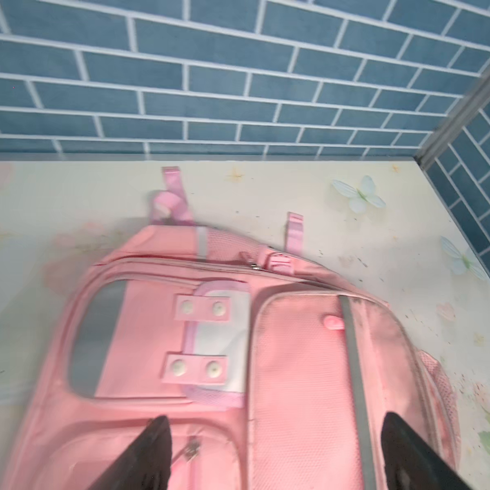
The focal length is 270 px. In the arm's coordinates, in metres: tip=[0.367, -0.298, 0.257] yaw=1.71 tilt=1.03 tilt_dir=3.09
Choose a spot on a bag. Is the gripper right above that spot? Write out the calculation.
Bag: at (209, 330)
Going straight down, the gripper lands at: (208, 433)
Offset right in the picture ≈ -0.009 m
Offset up in the picture ≈ 0.087 m
Picture right, in the arm's axes = (cos(yaw), sin(yaw)) = (cos(1.71), sin(1.71)) = (-0.139, 0.990)
Picture up, in the arm's axes = (-sin(yaw), cos(yaw)) = (-0.990, -0.139)
Move = offset right * picture right + offset up * picture up = -0.009 * (-0.139, 0.990) + 0.087 * (-0.990, -0.139) = (-0.085, -0.021) m
Target = tip + move = (0.367, -0.298) + (-0.085, -0.021) = (0.282, -0.319) m
Length of the move = sqrt((-0.085)^2 + (-0.021)^2) = 0.088 m
Lined up (within 0.02 m)? 0.088 >= 0.02, so no
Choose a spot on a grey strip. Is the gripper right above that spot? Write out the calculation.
Grey strip: at (353, 358)
Going straight down, the gripper lands at: (208, 433)
Offset right in the picture ≈ 0.142 m
Offset up in the picture ≈ 0.064 m
Picture right, in the arm's axes = (cos(yaw), sin(yaw)) = (cos(1.71), sin(1.71)) = (-0.139, 0.990)
Picture up, in the arm's axes = (-sin(yaw), cos(yaw)) = (-0.990, -0.139)
Move = offset right * picture right + offset up * picture up = 0.142 * (-0.139, 0.990) + 0.064 * (-0.990, -0.139) = (-0.083, 0.132) m
Target = tip + move = (0.367, -0.298) + (-0.083, 0.132) = (0.284, -0.166) m
Length of the move = sqrt((-0.083)^2 + 0.132^2) = 0.156 m
Lined up (within 0.02 m)? 0.156 >= 0.02, so no
